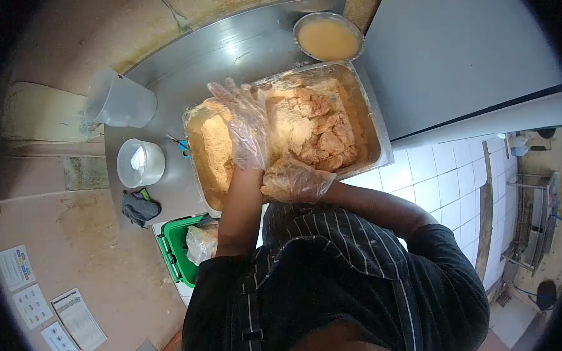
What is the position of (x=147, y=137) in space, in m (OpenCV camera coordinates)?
(-0.533, -0.156, 0.638)

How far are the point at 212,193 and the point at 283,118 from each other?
0.989 feet

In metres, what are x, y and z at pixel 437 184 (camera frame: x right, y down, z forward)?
(1.443, 0.068, 1.381)

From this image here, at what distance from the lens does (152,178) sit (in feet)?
1.78

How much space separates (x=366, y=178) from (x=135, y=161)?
1500 mm

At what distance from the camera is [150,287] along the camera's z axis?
124.1 cm

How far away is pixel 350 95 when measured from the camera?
542 mm

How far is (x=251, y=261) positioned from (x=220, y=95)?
0.34 meters

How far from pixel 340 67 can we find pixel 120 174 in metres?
0.82

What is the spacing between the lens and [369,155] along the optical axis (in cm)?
53.9

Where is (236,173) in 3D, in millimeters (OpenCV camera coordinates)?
(-91, -5, 391)

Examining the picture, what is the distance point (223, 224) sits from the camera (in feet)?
1.25

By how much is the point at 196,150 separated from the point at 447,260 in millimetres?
634

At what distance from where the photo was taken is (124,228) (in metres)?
1.20

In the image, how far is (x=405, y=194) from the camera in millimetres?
1425

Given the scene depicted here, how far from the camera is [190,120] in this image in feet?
1.70

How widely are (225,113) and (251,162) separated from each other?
0.355ft

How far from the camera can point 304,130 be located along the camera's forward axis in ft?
1.68
